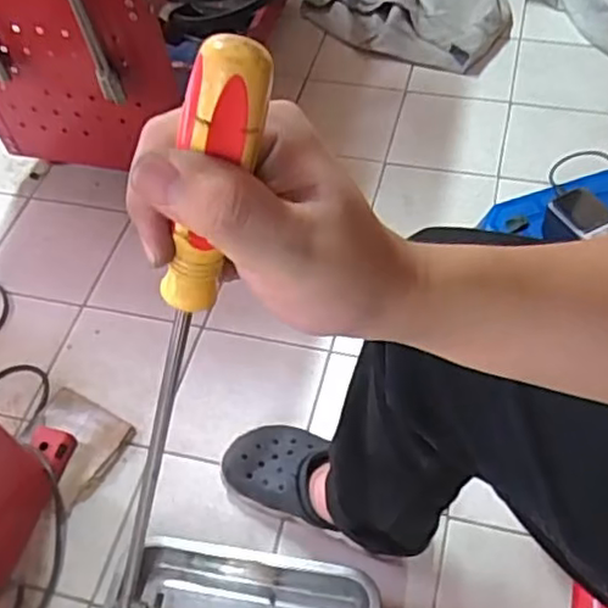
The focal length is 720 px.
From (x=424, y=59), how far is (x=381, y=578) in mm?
1053

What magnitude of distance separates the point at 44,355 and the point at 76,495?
245 millimetres

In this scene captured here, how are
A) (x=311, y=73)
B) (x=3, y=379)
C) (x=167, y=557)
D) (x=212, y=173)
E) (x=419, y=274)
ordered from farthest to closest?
(x=311, y=73) → (x=3, y=379) → (x=167, y=557) → (x=419, y=274) → (x=212, y=173)

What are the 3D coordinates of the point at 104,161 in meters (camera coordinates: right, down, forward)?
(-0.352, -0.253, 1.282)

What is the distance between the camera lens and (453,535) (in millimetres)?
913

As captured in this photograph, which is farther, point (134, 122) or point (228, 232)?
point (134, 122)

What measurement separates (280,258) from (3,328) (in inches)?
41.64

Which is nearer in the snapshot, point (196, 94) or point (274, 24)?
point (196, 94)

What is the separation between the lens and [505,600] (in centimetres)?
86.1

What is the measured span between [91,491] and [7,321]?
344mm

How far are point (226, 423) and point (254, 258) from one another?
829mm

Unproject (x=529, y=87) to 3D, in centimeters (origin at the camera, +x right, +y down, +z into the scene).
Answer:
(45.3, -43.6, 142.2)

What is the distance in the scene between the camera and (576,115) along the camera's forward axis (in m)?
1.36

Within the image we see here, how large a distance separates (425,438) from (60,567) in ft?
2.05

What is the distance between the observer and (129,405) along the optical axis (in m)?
1.05

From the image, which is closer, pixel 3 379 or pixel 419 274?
pixel 419 274

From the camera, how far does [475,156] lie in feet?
4.33

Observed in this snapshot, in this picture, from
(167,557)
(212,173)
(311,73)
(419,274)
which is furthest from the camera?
(311,73)

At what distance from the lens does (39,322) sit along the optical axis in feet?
3.83

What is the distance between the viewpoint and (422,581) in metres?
0.88

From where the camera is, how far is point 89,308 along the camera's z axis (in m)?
1.18

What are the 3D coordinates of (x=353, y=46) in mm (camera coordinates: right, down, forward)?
(108, -554, 1534)

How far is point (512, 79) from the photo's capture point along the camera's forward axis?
1.44 m
